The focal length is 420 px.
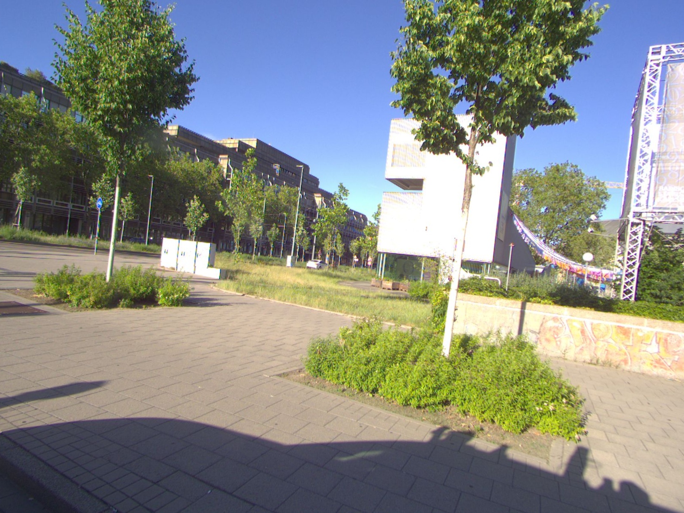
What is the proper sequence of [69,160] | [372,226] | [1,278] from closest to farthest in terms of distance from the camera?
[1,278] → [372,226] → [69,160]

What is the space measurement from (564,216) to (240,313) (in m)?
67.9

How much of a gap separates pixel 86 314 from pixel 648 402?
27.7 ft

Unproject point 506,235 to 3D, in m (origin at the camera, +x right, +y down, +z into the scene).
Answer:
(13.91, -1.71, 35.86)

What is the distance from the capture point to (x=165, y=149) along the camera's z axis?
30.9 feet

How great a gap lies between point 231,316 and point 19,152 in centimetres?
5475

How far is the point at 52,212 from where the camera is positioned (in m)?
62.7

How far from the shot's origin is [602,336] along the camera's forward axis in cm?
766

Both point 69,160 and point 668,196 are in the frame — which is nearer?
point 668,196

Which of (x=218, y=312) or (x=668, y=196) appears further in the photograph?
(x=668, y=196)

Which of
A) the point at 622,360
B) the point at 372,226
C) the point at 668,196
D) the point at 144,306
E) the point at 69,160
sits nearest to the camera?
the point at 622,360

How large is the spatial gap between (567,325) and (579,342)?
0.35 meters

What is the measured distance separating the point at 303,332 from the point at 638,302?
1035 cm

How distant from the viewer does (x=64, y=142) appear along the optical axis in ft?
176

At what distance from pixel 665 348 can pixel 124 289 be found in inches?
392

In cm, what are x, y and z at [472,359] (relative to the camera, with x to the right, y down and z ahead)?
(182, 139, 588)

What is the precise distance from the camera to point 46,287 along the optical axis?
795cm

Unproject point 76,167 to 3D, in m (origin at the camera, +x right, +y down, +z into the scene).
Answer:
(-35.99, -11.52, 57.12)

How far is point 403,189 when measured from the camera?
39.6 meters

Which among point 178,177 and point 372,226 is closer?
point 372,226

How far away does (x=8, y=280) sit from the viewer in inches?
388

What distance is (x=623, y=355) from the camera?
749 cm

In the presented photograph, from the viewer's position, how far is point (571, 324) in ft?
25.9
